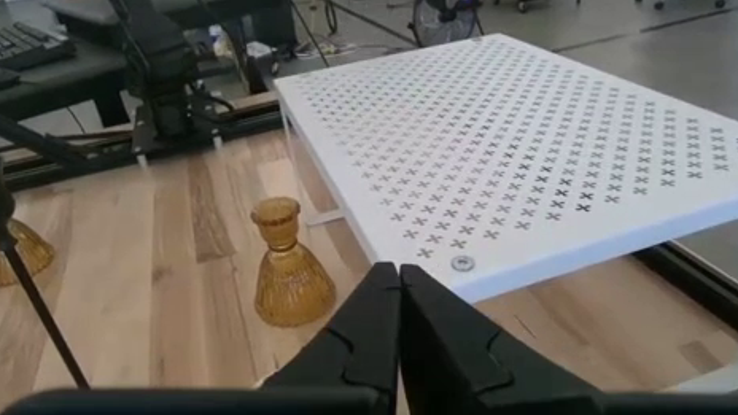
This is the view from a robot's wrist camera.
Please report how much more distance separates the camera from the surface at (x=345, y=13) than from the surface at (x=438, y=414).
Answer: About 4.238 metres further away.
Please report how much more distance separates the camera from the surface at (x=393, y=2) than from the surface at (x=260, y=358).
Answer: About 4.086 metres further away.
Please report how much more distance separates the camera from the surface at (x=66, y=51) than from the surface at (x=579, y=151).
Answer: About 0.718 metres further away.
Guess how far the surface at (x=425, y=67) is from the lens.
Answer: The camera is 0.443 metres from the surface at (x=425, y=67).
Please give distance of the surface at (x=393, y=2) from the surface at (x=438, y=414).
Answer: Close to 4.765 metres.
